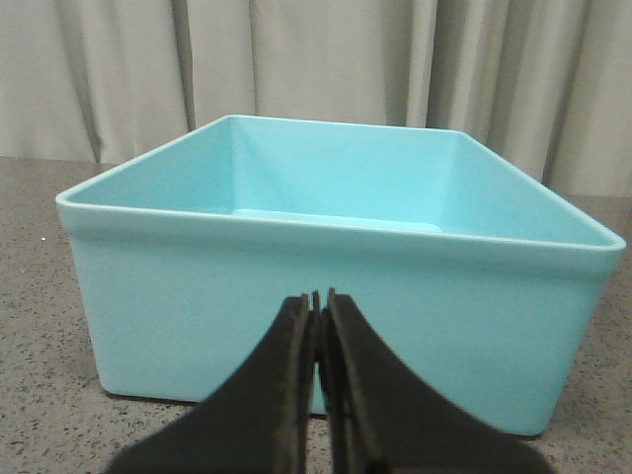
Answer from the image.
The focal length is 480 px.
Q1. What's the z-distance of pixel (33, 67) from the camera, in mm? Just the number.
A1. 655

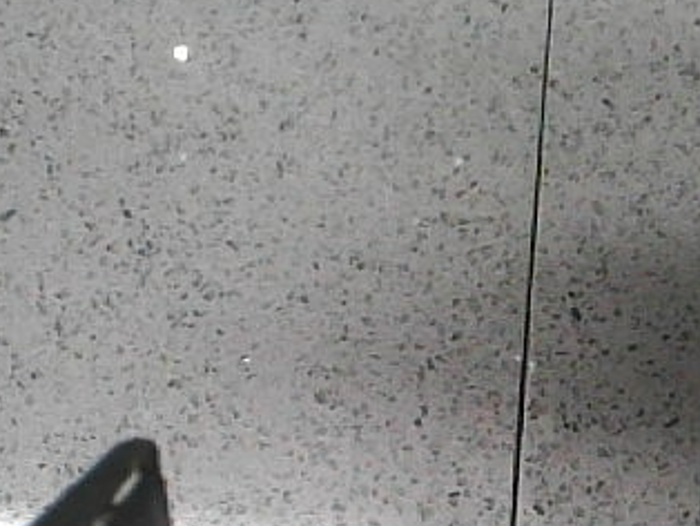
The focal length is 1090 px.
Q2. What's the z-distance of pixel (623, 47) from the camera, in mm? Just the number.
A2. 318

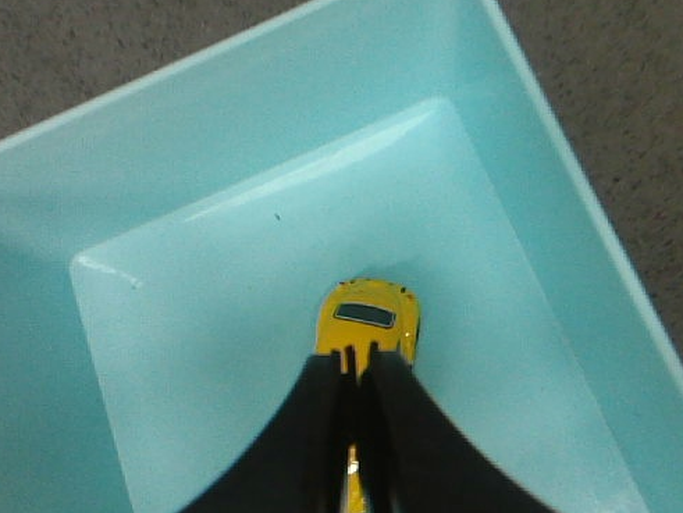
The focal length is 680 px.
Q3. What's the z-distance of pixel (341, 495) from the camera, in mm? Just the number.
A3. 102

